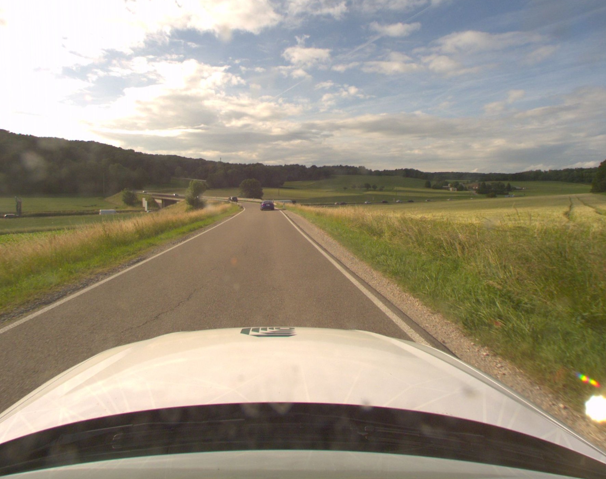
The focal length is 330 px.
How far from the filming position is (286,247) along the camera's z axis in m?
11.0

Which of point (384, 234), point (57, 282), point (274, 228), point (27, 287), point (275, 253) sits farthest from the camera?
point (274, 228)

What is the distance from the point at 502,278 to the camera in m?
6.50

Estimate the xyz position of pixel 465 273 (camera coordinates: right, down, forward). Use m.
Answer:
(3.09, 0.62, 6.95)

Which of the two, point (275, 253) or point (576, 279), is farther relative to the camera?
point (275, 253)

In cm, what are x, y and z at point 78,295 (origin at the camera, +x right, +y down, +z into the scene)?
(-387, 97, 541)

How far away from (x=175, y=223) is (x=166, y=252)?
33.6 ft

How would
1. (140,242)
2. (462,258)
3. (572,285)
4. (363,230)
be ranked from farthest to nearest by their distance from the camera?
(363,230)
(140,242)
(462,258)
(572,285)

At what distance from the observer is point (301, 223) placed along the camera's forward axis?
22.8 m

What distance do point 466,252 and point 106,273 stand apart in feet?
26.8

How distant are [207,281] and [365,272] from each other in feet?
11.1

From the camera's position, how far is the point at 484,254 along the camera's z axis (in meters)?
7.19

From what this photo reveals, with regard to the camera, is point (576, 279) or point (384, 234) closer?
point (576, 279)

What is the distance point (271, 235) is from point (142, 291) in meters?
9.66

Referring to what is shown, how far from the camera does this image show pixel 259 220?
25.5 meters

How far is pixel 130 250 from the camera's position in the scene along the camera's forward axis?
397 inches

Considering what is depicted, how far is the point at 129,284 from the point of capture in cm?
608

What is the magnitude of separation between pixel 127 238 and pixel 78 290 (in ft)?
23.2

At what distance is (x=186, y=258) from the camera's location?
9049 mm

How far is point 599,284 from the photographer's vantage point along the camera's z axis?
4.98 metres

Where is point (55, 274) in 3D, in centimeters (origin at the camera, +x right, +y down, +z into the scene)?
(-518, 75, 647)

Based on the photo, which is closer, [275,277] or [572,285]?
[572,285]

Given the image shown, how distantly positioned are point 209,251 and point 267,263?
8.69 ft
